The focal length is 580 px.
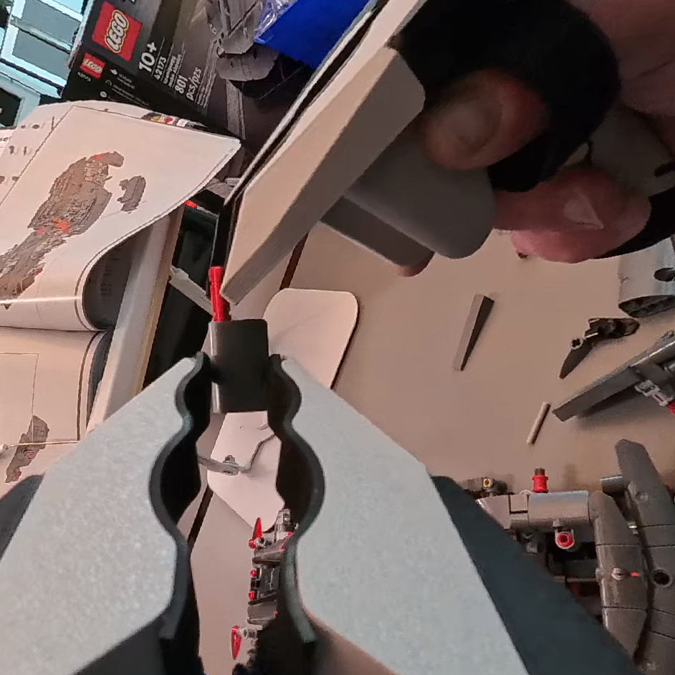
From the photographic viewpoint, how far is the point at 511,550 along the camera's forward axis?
82mm

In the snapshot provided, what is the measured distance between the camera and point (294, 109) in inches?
7.17

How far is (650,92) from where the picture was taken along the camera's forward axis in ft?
0.583

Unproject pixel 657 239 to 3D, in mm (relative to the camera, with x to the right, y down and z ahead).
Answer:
(102, -29, 220)

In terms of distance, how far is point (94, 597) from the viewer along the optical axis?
2.55 inches

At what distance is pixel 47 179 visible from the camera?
0.513 m

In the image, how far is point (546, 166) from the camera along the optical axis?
0.529 feet

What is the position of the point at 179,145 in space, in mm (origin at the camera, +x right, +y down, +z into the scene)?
(-143, -163, 511)

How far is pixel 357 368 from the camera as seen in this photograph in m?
0.477

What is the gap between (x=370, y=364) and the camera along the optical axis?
0.468 m

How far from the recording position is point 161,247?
471 mm

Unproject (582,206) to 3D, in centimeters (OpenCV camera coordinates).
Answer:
(6.8, -3.6, 19.1)
